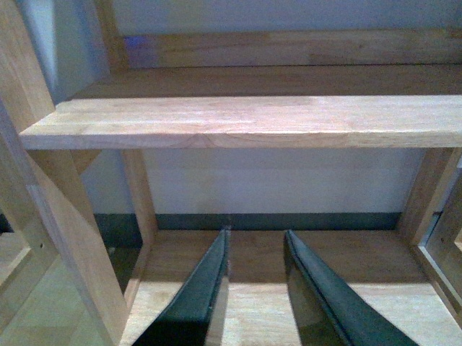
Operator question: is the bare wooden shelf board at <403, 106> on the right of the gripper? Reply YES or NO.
YES
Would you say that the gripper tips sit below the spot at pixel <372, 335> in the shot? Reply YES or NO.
NO
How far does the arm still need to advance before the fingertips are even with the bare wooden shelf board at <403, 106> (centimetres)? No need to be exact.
25 centimetres
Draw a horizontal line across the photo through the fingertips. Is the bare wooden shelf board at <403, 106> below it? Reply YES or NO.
NO
